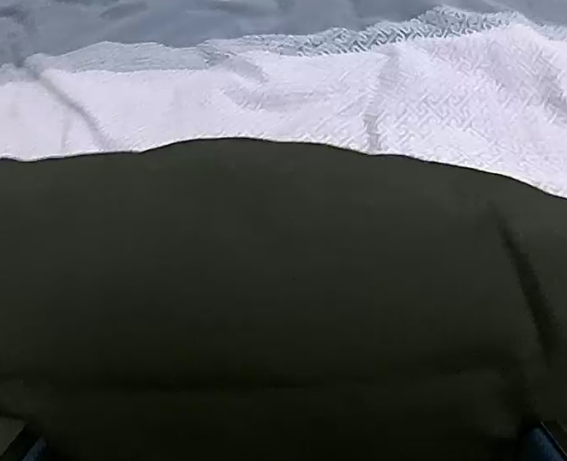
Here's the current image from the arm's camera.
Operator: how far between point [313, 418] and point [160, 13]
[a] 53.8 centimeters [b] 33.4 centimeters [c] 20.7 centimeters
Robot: b
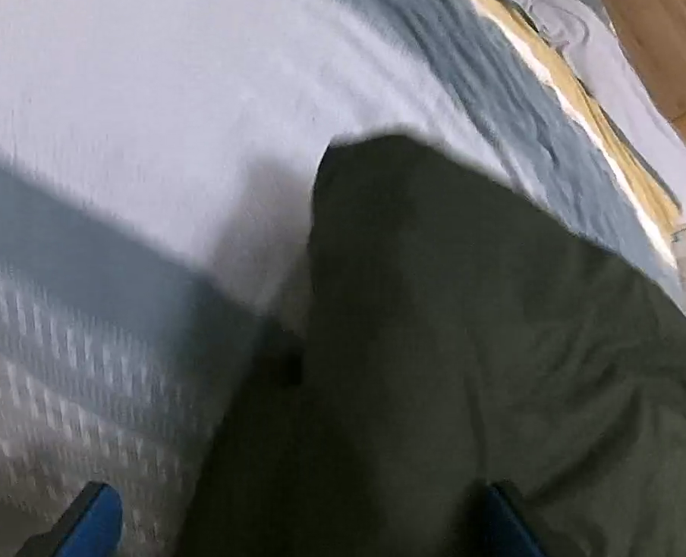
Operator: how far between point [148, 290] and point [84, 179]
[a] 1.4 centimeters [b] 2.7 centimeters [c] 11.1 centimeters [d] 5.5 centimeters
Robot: d
